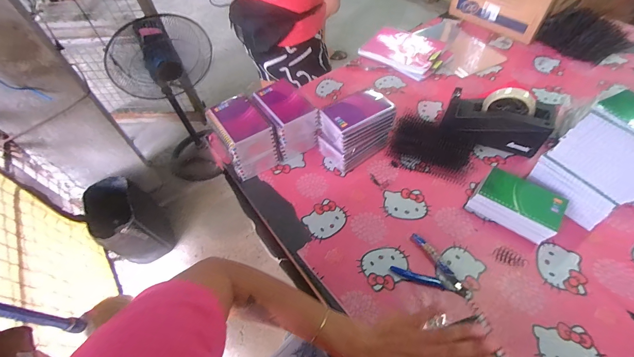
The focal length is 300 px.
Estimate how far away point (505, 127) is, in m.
0.605
